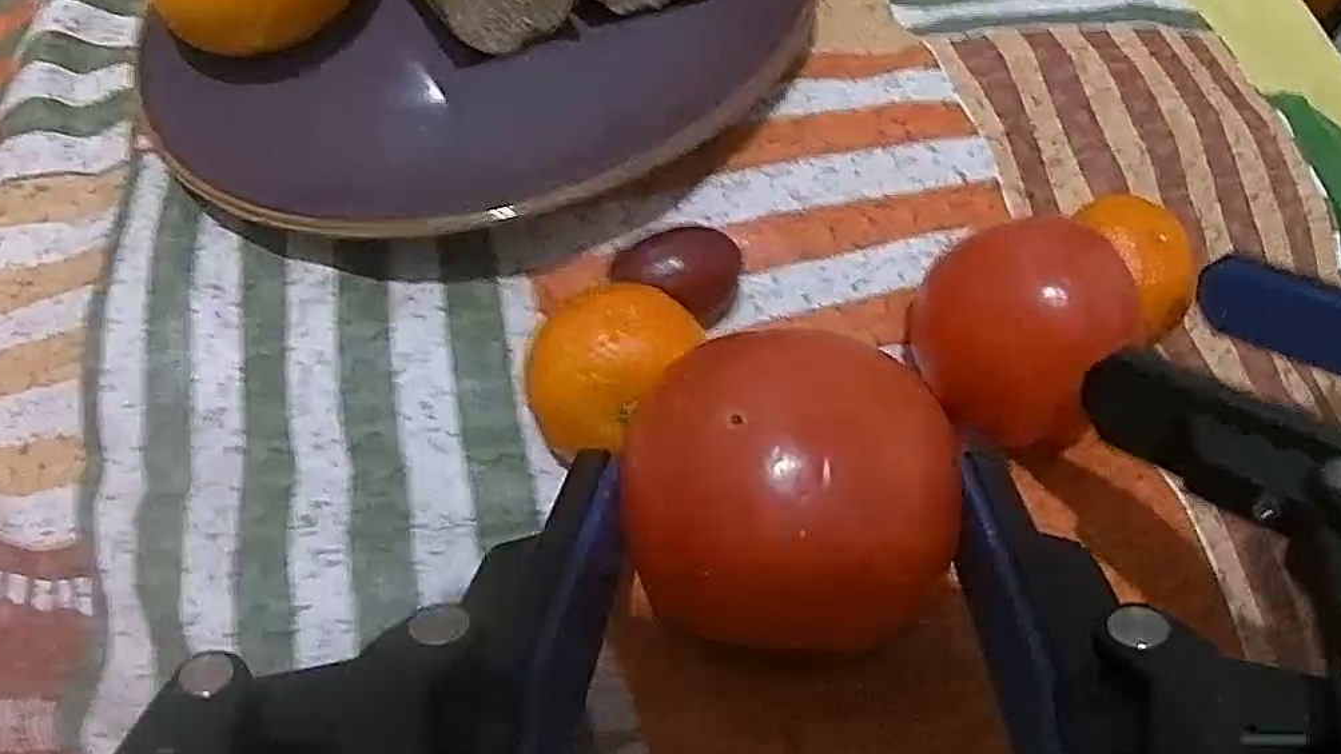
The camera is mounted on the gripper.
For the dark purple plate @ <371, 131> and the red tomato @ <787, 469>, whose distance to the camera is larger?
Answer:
dark purple plate
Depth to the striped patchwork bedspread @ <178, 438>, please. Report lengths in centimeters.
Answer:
12.8
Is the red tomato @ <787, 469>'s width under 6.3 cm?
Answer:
yes
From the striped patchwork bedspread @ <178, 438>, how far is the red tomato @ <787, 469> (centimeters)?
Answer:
12.7
